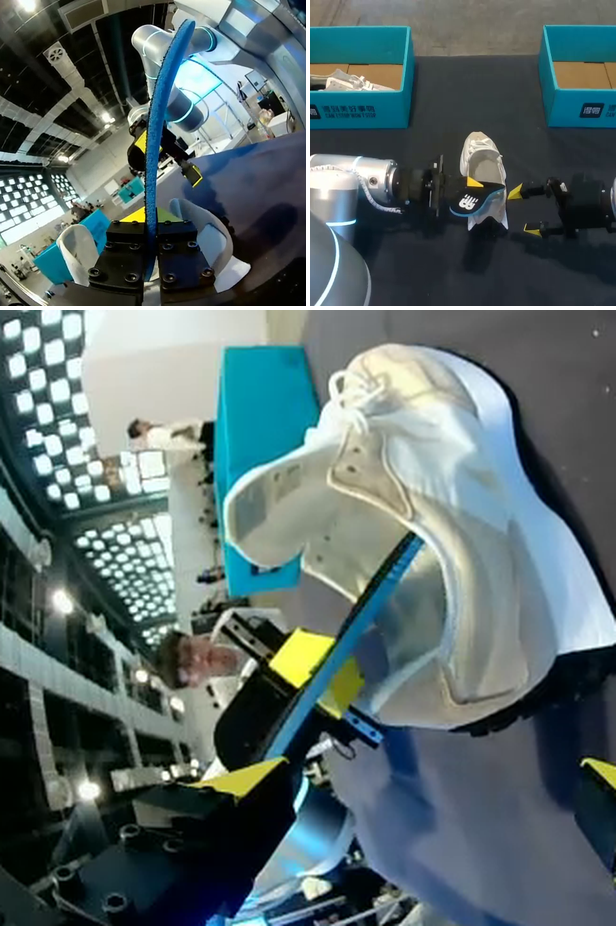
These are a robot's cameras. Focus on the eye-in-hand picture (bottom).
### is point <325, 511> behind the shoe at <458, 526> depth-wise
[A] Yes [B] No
[A] Yes

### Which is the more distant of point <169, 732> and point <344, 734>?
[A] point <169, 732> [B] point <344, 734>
[A] point <169, 732>

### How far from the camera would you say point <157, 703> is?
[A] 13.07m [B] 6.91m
[B] 6.91m

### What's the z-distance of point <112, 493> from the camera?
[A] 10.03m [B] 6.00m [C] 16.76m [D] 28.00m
[B] 6.00m

